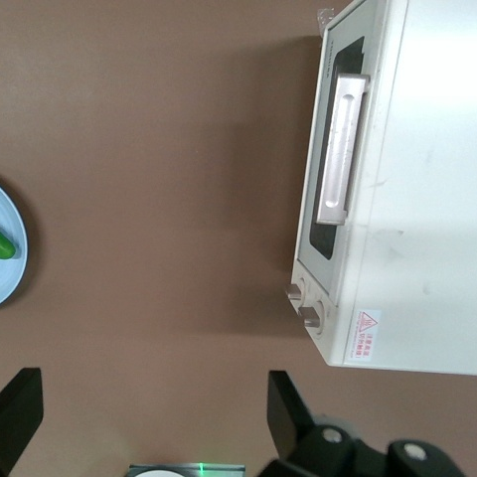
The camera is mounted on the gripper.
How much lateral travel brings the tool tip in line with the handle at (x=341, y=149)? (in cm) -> 14.7cm to the right
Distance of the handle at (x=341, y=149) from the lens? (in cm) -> 34.1cm
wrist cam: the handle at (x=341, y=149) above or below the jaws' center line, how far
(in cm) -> 10.9cm up
